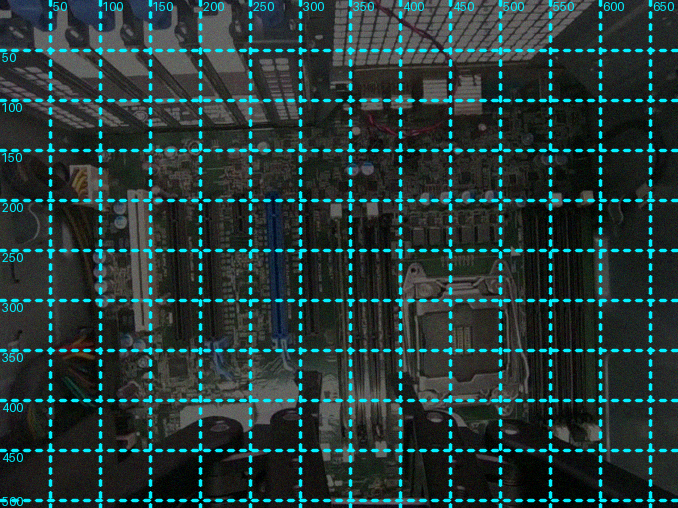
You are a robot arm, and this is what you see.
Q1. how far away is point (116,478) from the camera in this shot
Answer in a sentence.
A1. The camera is 77 millimeters from point (116,478).

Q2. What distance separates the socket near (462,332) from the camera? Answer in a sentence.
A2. That's 269 millimeters.

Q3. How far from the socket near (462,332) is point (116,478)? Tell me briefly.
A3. ~227 millimeters

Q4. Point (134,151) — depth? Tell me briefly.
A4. 263 millimeters from the camera.

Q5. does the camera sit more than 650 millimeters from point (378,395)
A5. No.

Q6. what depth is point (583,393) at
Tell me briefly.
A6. 271 millimeters from the camera.

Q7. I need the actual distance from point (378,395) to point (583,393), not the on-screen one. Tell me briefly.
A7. approx 135 millimeters

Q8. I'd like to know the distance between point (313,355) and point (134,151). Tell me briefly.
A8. Close to 172 millimeters.

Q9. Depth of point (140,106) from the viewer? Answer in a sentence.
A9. I'd say 221 millimeters.

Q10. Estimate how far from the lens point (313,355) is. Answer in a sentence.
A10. It's 268 millimeters away.

